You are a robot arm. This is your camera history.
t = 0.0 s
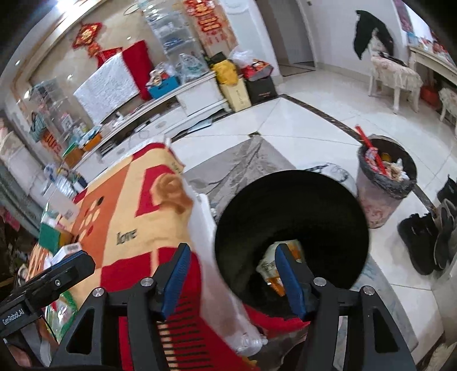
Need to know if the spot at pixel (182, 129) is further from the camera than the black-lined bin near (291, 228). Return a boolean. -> True
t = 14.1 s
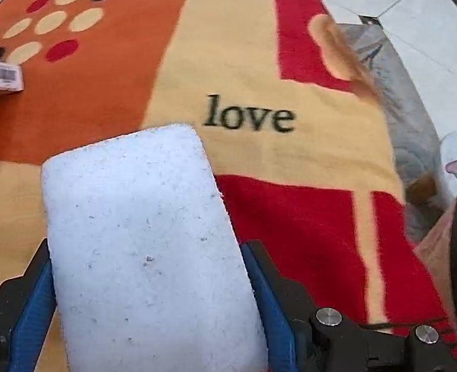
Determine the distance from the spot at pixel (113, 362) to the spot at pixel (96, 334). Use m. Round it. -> Best guess: 0.01 meters.
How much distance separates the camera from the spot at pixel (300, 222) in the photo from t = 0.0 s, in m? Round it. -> 0.30 meters.
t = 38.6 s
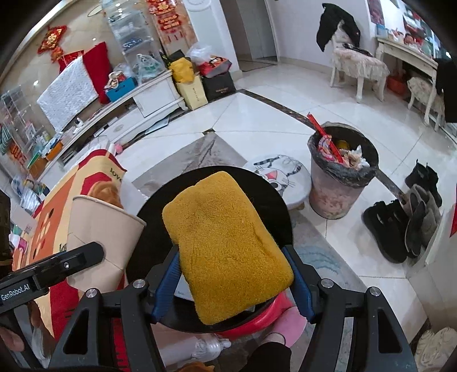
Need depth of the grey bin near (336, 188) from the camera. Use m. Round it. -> That's 0.46 meters.
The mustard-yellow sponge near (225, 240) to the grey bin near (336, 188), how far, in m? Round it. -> approx 0.49 meters
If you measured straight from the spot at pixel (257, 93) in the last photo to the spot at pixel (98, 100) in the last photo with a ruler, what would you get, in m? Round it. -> The distance is about 1.74 meters.
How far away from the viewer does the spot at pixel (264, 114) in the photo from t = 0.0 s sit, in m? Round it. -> Around 1.41 meters.
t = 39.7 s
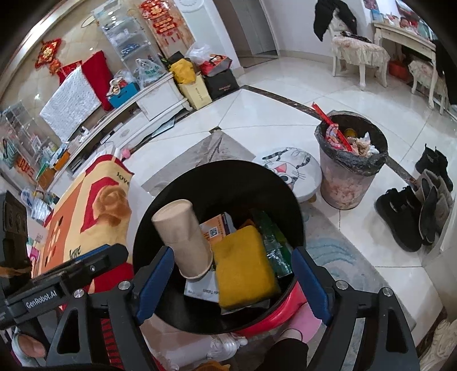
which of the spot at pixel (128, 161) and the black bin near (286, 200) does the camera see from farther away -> I'd go with the spot at pixel (128, 161).
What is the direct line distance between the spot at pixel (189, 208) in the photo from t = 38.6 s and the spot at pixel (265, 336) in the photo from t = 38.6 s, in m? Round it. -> Best guess: 0.52 meters.
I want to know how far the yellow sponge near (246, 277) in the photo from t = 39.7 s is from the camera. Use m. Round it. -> 0.18 meters from the camera.
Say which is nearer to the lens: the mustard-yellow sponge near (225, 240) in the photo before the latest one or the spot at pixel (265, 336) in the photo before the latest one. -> I'd say the mustard-yellow sponge near (225, 240) in the photo before the latest one.
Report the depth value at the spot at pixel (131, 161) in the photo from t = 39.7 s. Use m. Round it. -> It's roughly 1.45 meters from the lens.
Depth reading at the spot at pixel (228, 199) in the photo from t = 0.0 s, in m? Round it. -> Looks like 0.92 meters.
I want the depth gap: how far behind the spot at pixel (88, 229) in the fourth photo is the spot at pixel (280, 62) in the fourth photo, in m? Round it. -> 1.67 meters behind.
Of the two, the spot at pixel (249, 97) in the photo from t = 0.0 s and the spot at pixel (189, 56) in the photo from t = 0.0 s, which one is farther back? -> Farther: the spot at pixel (249, 97) in the photo from t = 0.0 s
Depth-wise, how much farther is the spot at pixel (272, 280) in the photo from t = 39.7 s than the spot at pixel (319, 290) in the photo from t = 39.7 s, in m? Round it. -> The spot at pixel (272, 280) in the photo from t = 39.7 s is 0.10 meters farther back.
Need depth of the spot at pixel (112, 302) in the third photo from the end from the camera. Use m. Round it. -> 0.09 meters, roughly.
